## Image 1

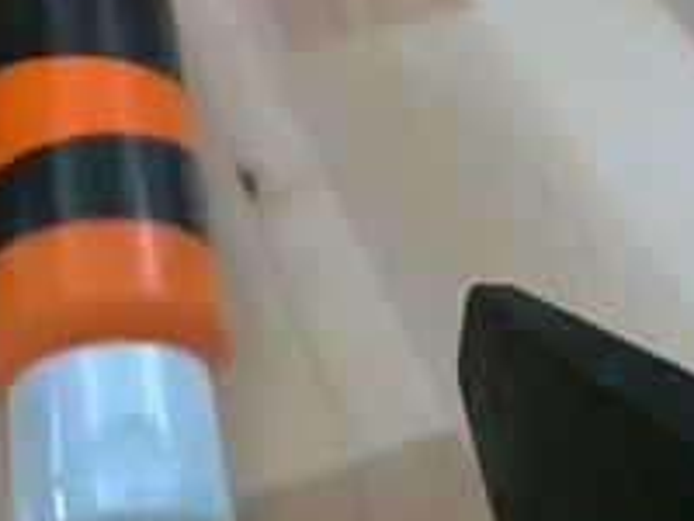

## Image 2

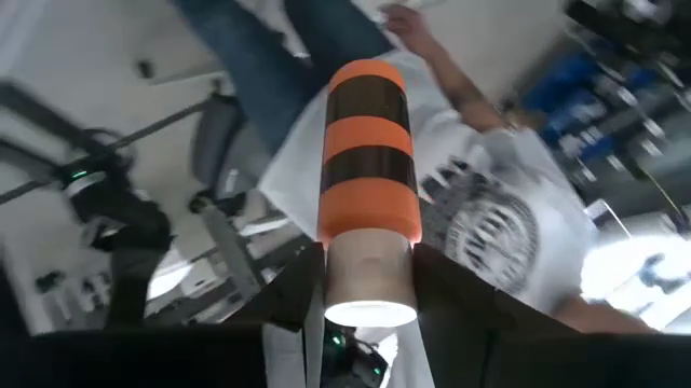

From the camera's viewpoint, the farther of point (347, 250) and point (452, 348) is point (347, 250).
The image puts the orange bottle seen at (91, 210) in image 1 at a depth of 0.142 m.
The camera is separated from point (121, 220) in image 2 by 0.417 m.
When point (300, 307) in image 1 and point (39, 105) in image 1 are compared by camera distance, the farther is point (300, 307) in image 1.
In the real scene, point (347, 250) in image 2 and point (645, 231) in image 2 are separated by 3.632 m, point to point.
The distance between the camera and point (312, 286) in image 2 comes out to 0.076 m.
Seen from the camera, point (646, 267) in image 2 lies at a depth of 2.795 m.
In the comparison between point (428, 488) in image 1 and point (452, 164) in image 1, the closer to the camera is point (428, 488) in image 1.
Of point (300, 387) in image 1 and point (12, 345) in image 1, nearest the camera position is point (12, 345) in image 1.
